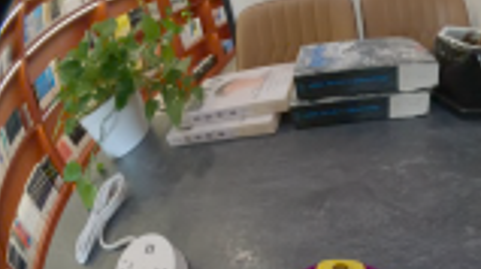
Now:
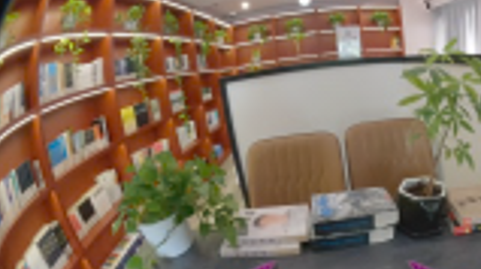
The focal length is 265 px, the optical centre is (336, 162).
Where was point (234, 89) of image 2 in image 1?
out of view
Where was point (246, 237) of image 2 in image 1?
[199, 111]
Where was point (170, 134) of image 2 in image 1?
[171, 33]
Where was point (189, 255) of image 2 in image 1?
[139, 150]
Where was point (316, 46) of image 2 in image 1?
out of view
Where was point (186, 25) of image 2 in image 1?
out of view
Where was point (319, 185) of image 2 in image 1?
hidden
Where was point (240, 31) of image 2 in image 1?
out of view
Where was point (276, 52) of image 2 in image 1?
out of view
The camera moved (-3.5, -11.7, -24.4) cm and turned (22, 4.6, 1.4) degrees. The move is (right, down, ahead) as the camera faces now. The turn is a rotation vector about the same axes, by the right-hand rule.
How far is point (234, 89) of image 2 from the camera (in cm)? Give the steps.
Same point in image 1: out of view, so can't triangulate
Estimated depth ≈ 154.2 cm
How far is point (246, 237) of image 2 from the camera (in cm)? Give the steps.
Same point in image 1: (199, 111)
Lens distortion: too large to triangulate
Estimated depth ≈ 62.0 cm
